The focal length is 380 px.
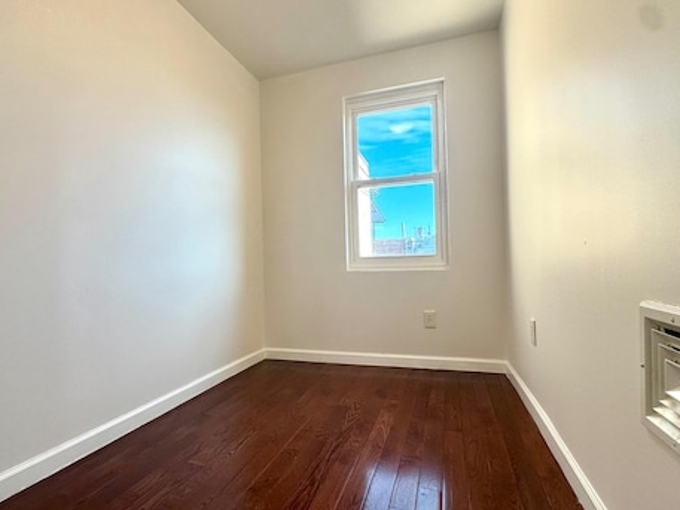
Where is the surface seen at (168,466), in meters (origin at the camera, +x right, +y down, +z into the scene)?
(-0.71, 0.87, 1.48)

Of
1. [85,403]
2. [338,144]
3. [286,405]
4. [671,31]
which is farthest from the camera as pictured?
[338,144]

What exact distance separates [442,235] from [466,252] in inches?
8.2

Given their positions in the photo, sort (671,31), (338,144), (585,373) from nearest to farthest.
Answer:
(671,31) < (585,373) < (338,144)

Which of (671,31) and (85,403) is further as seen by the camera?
(85,403)

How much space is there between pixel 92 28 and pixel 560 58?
1960 mm

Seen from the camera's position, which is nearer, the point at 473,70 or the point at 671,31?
the point at 671,31

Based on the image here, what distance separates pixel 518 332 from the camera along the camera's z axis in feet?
7.75

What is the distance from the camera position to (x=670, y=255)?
81 cm

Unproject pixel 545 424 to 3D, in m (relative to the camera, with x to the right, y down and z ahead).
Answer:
(0.89, 0.75, 1.75)

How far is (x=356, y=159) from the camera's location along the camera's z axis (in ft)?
10.2

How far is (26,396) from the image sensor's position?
51.7 inches

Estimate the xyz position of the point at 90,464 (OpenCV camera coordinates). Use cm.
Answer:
(-104, 87, 148)

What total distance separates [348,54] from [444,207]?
1.36 m

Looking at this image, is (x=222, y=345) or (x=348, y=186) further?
(x=348, y=186)

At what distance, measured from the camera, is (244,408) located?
2.09 metres

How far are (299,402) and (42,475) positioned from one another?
1.23 metres

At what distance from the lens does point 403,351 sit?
2.92 metres

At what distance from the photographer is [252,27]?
8.32ft

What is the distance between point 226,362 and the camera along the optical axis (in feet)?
8.62

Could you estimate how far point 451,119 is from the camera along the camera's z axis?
112 inches

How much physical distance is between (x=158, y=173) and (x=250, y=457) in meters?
1.53

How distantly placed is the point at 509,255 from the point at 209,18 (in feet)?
8.16
